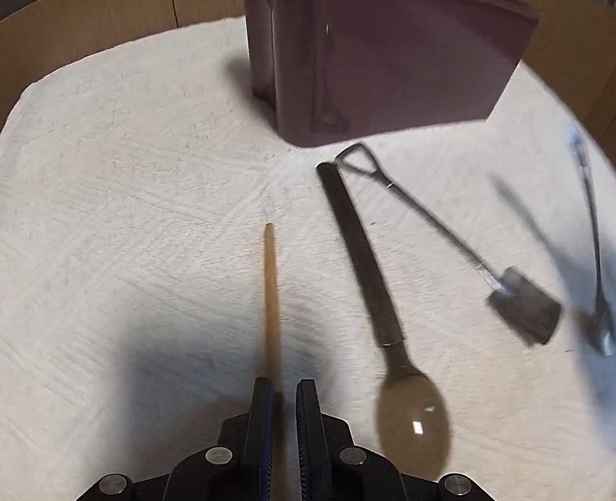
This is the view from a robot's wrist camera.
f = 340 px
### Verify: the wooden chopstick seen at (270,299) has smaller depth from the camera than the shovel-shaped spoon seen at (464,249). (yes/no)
Yes

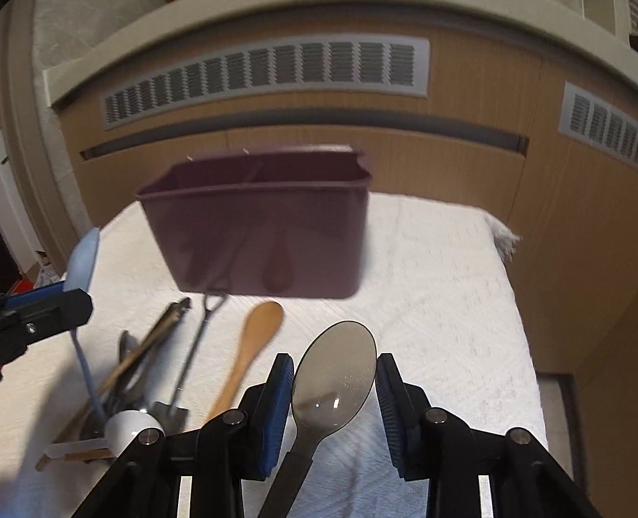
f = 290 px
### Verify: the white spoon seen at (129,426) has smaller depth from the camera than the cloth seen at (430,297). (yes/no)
Yes

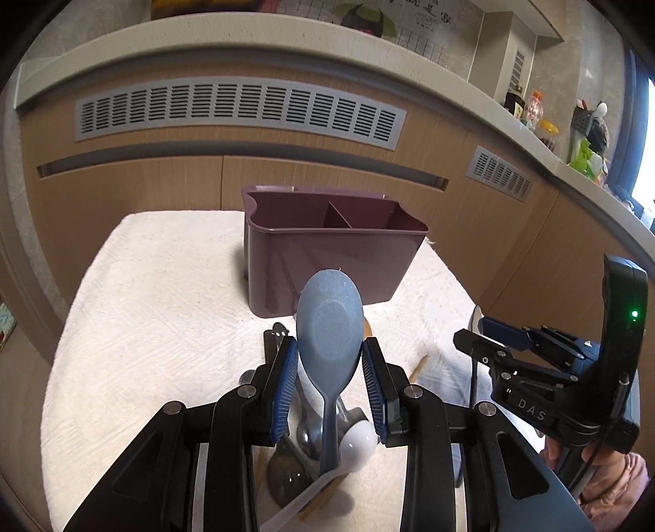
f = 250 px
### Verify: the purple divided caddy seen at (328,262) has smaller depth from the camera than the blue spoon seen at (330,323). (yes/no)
No

